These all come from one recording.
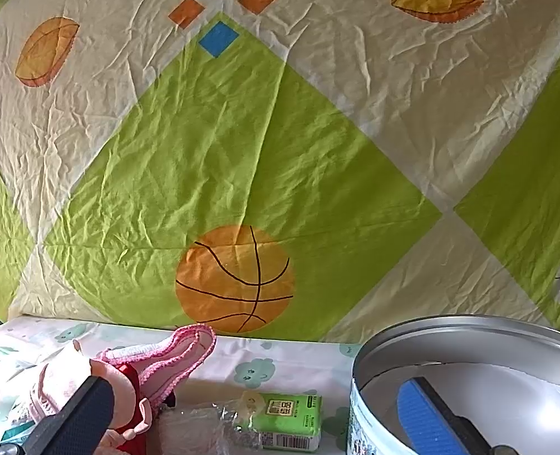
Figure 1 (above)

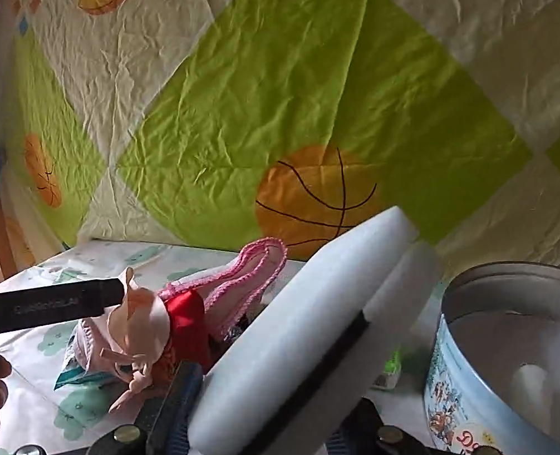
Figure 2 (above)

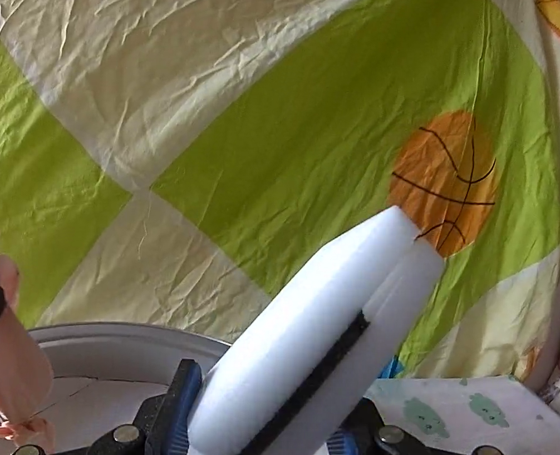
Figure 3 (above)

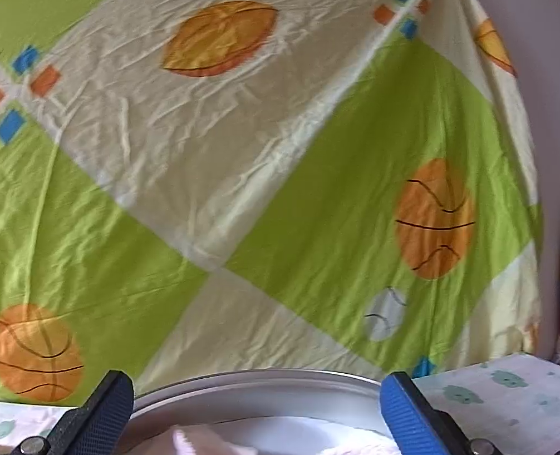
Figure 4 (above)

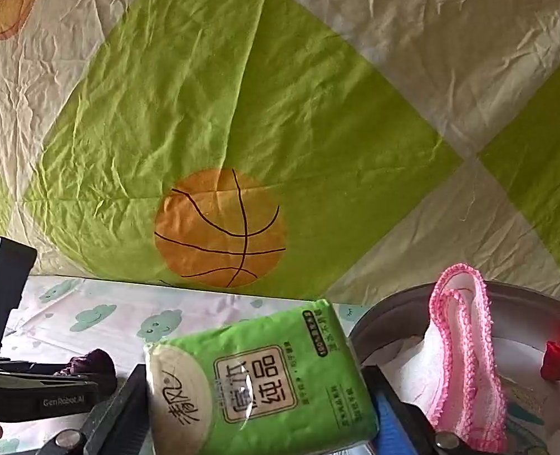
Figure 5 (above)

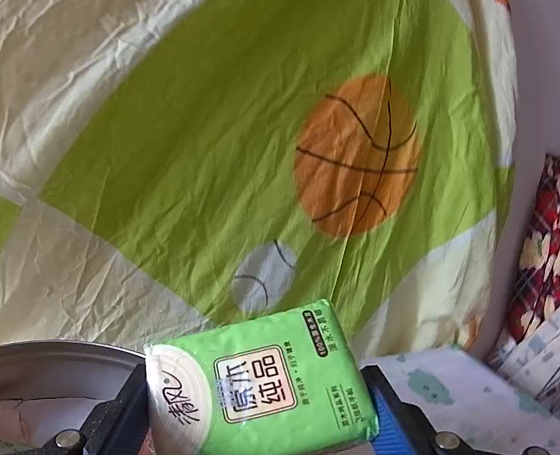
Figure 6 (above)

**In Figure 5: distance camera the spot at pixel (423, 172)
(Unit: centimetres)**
30.0 centimetres

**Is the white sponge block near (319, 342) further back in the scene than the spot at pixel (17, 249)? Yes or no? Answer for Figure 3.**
no

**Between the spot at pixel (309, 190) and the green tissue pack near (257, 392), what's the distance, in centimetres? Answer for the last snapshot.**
23.7 centimetres

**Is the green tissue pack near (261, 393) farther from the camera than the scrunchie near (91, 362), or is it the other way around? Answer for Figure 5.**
the scrunchie

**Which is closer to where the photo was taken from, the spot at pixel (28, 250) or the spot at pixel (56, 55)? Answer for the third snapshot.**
the spot at pixel (56, 55)

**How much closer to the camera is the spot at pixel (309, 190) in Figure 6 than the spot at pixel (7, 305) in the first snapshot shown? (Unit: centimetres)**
19.2 centimetres

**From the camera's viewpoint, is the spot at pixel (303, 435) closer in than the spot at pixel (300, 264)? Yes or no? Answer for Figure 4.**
yes

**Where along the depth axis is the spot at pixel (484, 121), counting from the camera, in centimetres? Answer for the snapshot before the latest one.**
26.7 centimetres

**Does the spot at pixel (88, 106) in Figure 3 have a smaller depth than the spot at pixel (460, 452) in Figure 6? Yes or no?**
no

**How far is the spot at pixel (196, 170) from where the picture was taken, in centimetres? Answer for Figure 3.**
29.3 centimetres

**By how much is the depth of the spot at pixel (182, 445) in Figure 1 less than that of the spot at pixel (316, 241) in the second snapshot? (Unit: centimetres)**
22.0 centimetres

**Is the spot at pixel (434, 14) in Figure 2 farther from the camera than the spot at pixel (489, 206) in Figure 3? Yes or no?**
no

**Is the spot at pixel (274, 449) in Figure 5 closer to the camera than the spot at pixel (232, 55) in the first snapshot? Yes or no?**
yes

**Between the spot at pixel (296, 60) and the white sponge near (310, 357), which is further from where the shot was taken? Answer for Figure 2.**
the spot at pixel (296, 60)

